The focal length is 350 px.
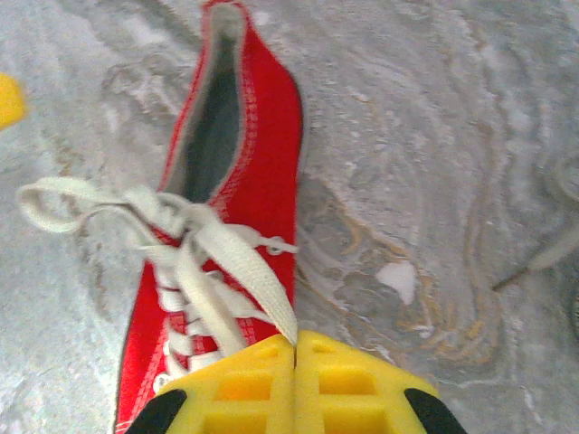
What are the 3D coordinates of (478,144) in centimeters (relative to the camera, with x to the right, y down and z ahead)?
(9.9, -3.9, 18.6)

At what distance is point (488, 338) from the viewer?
0.552 ft

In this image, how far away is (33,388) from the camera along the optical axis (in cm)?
20.2

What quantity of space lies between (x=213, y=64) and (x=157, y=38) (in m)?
0.119

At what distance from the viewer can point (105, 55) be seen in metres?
0.238

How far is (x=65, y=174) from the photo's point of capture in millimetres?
225

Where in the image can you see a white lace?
(244, 271)

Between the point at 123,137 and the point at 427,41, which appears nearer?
the point at 427,41

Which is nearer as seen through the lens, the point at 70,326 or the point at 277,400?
the point at 277,400

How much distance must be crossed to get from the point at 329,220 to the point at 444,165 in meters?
0.067

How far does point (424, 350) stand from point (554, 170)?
112mm

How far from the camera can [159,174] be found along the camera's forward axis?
214 mm

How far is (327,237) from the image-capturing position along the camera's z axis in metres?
0.190

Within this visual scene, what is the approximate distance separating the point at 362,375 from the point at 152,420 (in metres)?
0.039

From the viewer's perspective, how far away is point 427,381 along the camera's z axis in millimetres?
169

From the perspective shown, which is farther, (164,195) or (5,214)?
(5,214)

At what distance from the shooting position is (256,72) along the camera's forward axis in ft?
0.491

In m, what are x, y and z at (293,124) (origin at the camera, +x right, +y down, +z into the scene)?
(0.001, -0.044, 0.165)
